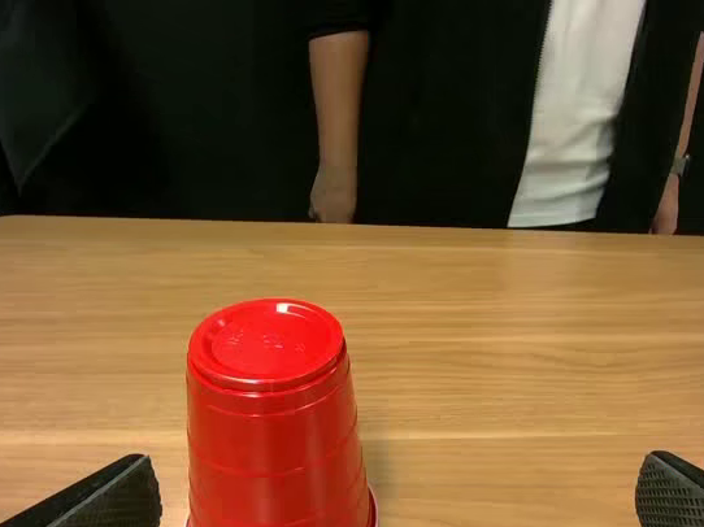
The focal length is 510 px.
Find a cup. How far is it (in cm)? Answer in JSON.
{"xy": [282, 506], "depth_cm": 20.0}
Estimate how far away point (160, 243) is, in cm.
53.7
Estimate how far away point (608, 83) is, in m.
0.603
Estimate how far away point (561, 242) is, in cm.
61.0
